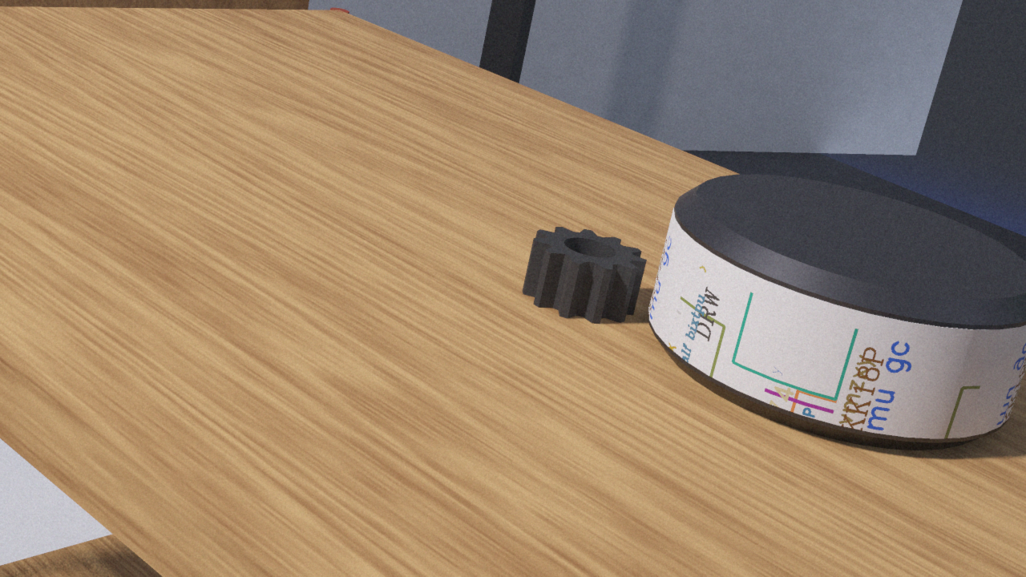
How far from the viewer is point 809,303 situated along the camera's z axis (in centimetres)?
30.6

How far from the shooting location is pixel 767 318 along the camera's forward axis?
312mm

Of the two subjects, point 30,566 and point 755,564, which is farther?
point 30,566

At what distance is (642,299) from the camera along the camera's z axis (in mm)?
375

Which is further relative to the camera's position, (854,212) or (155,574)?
(155,574)

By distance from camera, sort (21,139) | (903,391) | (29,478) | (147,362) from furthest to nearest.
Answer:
1. (29,478)
2. (21,139)
3. (903,391)
4. (147,362)

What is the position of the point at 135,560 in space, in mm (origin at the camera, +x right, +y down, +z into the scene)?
(-160, 115, 642)

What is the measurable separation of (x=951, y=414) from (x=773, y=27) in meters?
5.11

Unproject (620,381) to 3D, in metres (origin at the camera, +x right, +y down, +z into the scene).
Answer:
(0.023, 0.020, 0.324)

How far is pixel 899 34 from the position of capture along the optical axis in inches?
221.47

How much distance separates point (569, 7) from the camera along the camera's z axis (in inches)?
187.32

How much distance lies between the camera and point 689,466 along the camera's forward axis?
292mm

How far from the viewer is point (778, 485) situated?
0.29 m

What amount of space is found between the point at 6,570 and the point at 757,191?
15.58 inches

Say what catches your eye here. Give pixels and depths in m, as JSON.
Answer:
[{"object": "can", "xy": [842, 312], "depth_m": 0.304}]

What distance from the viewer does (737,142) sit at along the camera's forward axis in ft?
17.69

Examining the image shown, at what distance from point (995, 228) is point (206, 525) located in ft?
16.90

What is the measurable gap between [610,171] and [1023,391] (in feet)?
0.53
